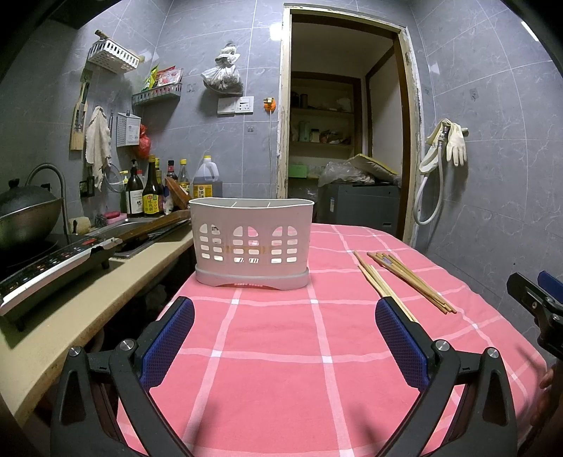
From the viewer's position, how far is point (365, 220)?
54.88 inches

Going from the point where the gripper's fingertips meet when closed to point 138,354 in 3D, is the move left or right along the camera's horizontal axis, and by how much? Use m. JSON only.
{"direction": "left", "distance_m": 0.054}

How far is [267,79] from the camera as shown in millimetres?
831

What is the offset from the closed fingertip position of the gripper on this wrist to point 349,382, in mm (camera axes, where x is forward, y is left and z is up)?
(22, -59, -93)

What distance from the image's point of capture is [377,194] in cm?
136.5

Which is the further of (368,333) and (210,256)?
(210,256)

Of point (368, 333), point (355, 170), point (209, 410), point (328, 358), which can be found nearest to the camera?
point (209, 410)

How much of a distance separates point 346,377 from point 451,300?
23.6 cm

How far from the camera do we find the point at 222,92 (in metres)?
0.800

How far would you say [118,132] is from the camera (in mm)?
683

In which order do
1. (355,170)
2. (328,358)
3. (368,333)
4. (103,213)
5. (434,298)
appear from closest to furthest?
(328,358)
(368,333)
(434,298)
(103,213)
(355,170)

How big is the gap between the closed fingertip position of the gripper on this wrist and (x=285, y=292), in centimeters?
18.8

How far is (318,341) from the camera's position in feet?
0.679

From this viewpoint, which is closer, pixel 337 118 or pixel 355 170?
pixel 355 170

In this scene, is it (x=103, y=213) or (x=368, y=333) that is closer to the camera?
(x=368, y=333)

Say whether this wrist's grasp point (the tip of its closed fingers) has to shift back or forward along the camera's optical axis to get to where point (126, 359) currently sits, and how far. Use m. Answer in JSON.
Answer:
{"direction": "back", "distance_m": 0.077}

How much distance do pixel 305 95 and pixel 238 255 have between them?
2.304 metres

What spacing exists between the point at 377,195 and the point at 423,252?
51.4cm

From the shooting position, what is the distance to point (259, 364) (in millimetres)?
174

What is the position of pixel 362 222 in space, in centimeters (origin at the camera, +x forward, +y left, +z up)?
(139.3, -53.7, 10.1)

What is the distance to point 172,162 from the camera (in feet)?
2.932

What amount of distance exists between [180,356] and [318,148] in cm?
231.2

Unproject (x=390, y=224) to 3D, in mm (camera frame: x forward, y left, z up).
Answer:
(1419, -770, 90)

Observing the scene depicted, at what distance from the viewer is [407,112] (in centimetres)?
92.0

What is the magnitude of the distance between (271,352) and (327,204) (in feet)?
4.770

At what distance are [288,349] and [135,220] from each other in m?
0.858

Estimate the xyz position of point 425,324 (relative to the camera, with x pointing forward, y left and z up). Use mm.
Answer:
(216, -182, -112)
